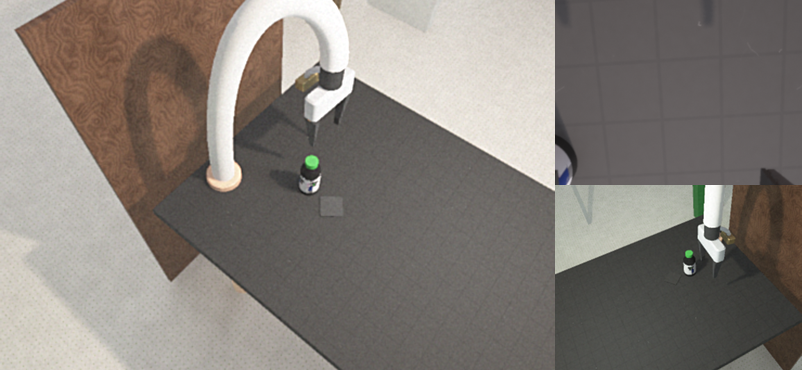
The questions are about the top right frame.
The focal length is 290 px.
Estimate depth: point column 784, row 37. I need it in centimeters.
I'd say 23cm.

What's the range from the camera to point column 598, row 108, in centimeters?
Point column 598, row 108 sits about 23cm away.

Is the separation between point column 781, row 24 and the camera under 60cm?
yes

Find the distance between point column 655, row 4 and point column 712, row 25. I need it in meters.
About 0.04m, straight-line.

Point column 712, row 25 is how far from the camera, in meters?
Its depth is about 0.22m.

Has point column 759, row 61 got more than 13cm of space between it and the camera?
yes

